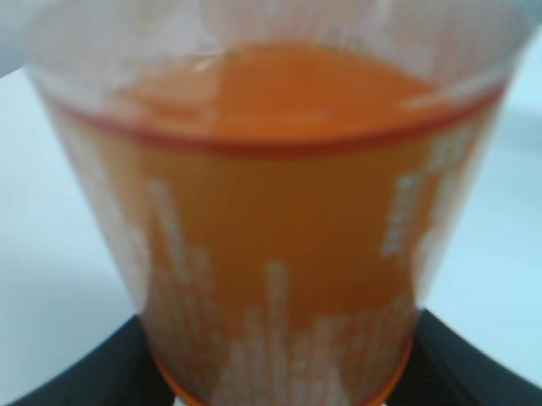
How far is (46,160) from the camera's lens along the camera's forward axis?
0.299m

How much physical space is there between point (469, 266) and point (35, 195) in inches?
10.33

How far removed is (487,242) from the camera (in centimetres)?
22.7

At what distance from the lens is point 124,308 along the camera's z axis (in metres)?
0.204

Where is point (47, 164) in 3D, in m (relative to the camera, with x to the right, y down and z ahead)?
(-0.157, -0.017, 0.295)

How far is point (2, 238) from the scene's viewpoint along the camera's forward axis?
244 millimetres

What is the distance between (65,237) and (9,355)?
0.071m

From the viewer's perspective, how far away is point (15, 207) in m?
0.263

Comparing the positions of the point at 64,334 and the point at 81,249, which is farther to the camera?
the point at 81,249

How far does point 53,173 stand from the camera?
287 mm

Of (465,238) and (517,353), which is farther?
(465,238)

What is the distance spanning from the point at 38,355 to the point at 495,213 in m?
0.248

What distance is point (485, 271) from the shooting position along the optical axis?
21.4cm

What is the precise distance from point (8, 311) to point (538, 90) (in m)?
0.394

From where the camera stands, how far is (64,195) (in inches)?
10.60

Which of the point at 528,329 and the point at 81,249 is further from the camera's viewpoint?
the point at 81,249

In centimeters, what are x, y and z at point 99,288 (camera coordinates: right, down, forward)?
(-8.7, 5.0, 21.3)

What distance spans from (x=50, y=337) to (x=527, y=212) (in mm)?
260

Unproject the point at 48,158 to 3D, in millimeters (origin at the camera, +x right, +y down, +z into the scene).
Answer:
(-159, -22, 301)

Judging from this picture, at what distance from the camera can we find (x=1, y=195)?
27.3 cm

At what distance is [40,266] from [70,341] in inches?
2.18
